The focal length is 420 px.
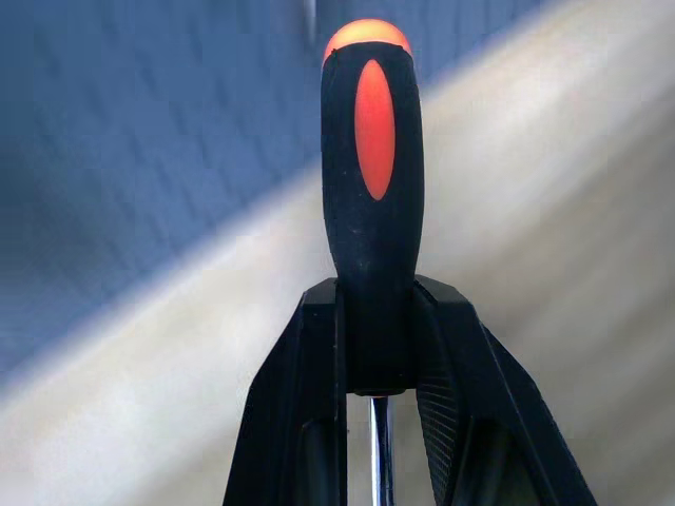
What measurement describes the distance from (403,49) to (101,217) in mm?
179

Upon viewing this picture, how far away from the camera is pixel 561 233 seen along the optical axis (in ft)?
0.740

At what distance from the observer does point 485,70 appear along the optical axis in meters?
0.292

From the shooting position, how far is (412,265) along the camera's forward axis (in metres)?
0.090

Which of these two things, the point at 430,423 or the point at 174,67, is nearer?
the point at 430,423

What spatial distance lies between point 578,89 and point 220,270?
0.260 meters

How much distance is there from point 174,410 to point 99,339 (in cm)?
7.6

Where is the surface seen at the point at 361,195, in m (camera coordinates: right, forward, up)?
(0.005, 0.088, 0.013)

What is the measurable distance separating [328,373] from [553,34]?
329mm

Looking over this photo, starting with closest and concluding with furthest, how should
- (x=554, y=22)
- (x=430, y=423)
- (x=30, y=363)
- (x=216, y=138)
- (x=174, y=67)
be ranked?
1. (x=430, y=423)
2. (x=174, y=67)
3. (x=216, y=138)
4. (x=30, y=363)
5. (x=554, y=22)

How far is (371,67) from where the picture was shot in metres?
0.089

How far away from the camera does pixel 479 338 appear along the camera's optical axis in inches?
2.75

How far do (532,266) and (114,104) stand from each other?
0.216 metres

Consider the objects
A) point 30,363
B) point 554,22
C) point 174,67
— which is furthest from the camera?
point 554,22

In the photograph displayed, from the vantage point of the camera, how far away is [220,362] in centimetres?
24.0

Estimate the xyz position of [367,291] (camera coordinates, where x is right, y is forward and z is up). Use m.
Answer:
(0.007, 0.087, -0.007)

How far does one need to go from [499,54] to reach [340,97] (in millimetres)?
261

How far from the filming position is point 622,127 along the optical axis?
24.3 cm

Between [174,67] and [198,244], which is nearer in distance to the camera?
[174,67]

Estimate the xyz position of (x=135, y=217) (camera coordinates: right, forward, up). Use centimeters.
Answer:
(-10.6, 21.9, 2.1)

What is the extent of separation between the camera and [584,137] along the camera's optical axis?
9.73 inches

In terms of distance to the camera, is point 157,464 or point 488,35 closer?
point 157,464

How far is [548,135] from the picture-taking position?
25.5 cm
